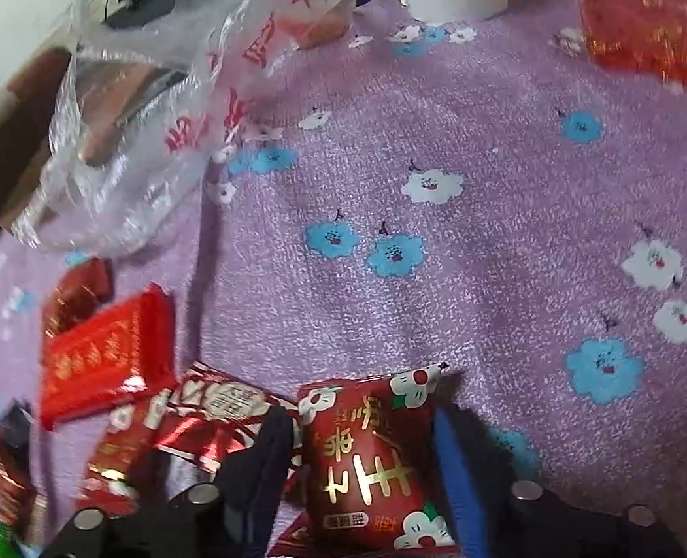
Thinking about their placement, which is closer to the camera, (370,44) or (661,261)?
(661,261)

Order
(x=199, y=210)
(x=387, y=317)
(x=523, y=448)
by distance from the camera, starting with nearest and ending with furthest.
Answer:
(x=523, y=448), (x=387, y=317), (x=199, y=210)

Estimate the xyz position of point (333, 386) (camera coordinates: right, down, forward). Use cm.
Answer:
(-0.3, 3.2, 11.9)

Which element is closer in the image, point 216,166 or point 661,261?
point 661,261

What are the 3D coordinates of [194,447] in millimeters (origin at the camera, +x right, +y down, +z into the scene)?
(-56, 61, 132)

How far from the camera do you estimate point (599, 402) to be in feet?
0.339

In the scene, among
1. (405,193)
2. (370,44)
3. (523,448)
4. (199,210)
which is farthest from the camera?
(370,44)

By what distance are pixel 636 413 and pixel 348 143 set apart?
0.595ft

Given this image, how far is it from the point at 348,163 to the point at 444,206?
0.193ft

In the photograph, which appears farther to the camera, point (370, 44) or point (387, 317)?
point (370, 44)

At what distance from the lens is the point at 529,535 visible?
5.7cm

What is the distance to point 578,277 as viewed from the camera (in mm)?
128

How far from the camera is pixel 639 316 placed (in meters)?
0.112

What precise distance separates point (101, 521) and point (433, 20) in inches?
13.54

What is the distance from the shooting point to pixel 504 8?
248 mm

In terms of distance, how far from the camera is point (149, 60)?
22.6 centimetres

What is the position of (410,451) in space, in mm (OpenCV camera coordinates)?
(17, 45, 98)

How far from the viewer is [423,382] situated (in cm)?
11.3

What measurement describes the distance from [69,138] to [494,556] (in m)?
0.295

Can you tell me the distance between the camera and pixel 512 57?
0.209 meters

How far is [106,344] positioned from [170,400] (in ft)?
0.184

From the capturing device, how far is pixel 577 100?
0.568 ft

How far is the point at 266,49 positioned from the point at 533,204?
172mm
